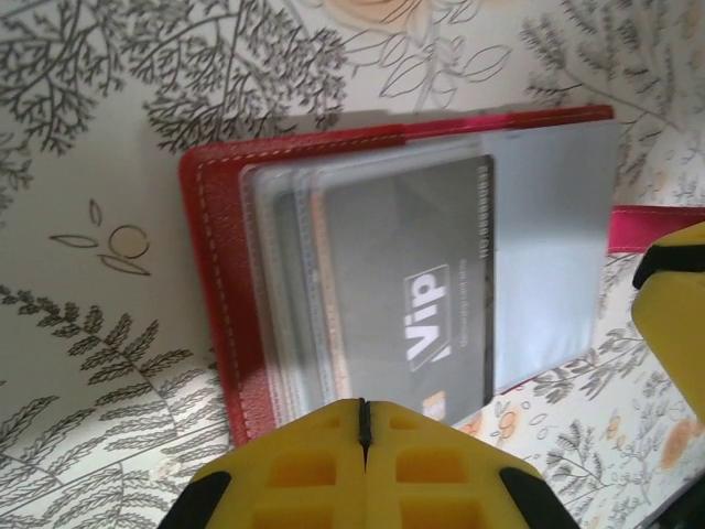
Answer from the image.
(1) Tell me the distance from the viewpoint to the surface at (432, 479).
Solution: Roughly 2.8 inches.
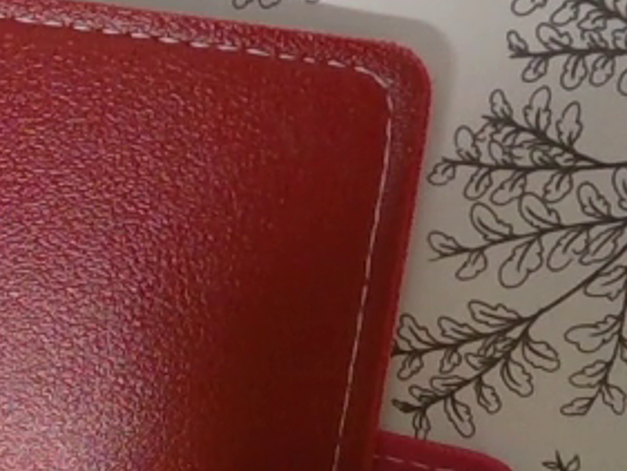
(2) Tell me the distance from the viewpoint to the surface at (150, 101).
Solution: Roughly 3.5 inches.
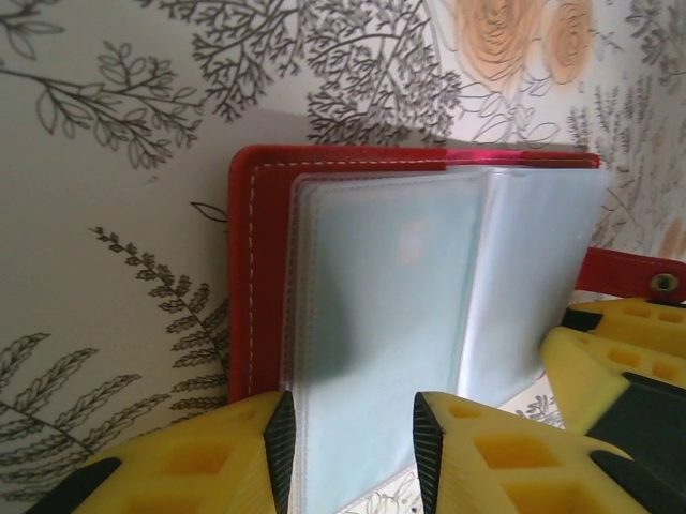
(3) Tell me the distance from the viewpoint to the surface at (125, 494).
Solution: Roughly 2.2 inches.
